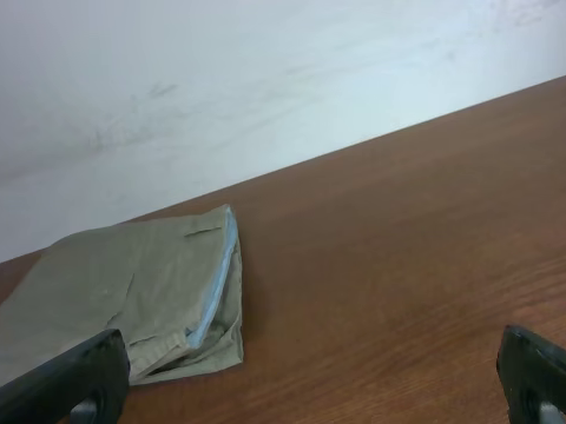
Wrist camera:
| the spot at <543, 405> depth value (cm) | 7.6 |
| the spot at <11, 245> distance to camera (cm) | 62.2 |
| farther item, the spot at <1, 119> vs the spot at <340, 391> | spot at <1, 119> |
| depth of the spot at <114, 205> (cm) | 62.1 |
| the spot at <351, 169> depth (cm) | 56.8 |
